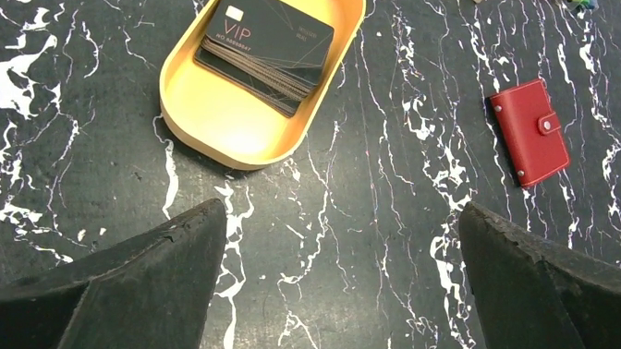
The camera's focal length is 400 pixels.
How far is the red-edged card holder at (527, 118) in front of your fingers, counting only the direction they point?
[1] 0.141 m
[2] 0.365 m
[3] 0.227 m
[3]
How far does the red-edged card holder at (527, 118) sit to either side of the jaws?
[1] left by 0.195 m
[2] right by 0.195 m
[2]
